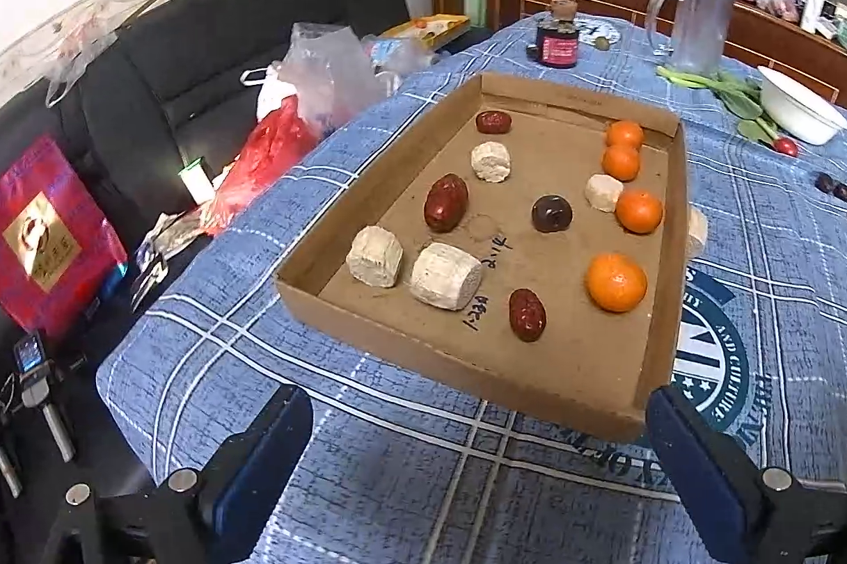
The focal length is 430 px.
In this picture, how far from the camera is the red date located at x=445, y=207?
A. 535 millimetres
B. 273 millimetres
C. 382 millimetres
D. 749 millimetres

B. 273 millimetres

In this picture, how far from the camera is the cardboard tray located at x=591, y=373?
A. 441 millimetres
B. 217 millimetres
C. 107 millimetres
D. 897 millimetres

B. 217 millimetres

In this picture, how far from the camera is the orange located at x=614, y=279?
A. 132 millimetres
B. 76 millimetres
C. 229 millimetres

C. 229 millimetres

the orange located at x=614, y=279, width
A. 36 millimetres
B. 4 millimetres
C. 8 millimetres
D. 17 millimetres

A. 36 millimetres

